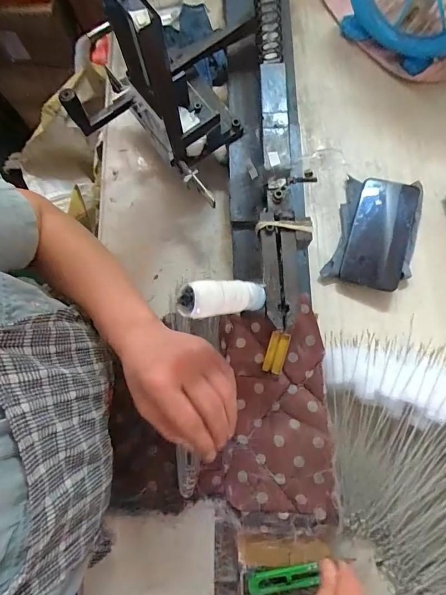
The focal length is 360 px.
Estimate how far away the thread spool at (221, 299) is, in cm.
28.0
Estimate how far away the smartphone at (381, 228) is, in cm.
50.4
